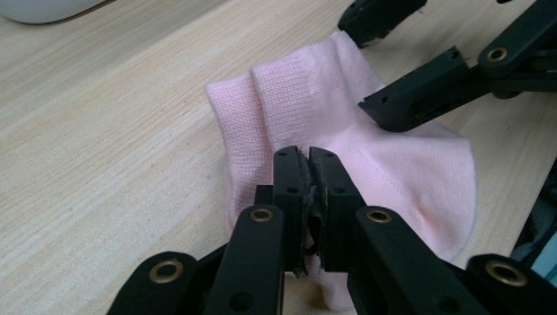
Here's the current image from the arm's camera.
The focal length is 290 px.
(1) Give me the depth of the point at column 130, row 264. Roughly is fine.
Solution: Around 11 centimeters.
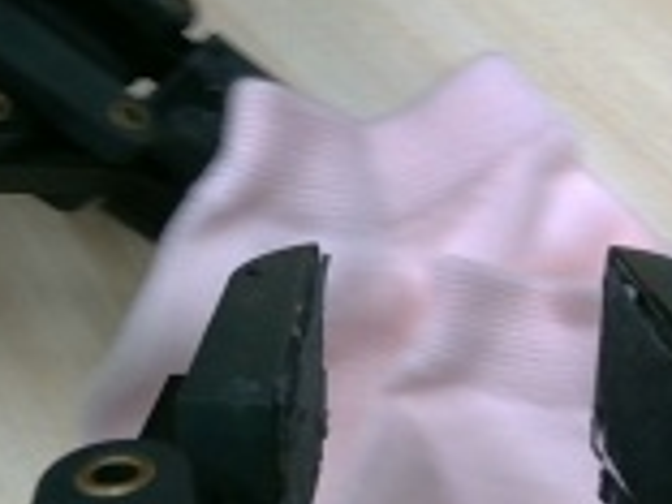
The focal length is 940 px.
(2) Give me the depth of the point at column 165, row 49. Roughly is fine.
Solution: Around 15 centimeters.
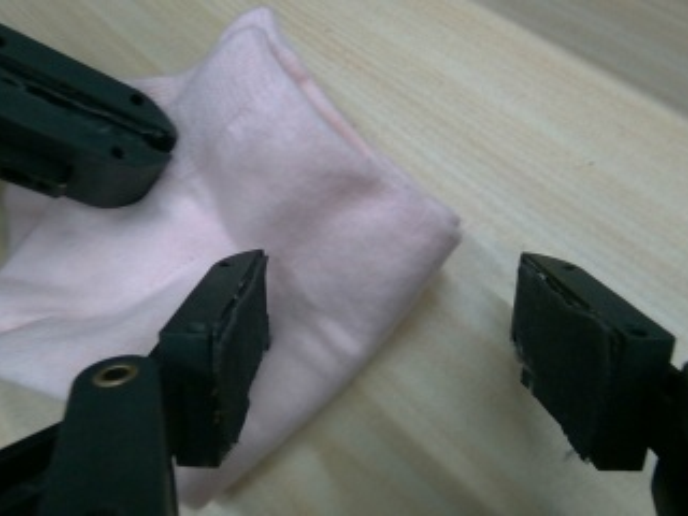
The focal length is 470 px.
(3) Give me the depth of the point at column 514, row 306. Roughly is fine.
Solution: Around 9 centimeters.
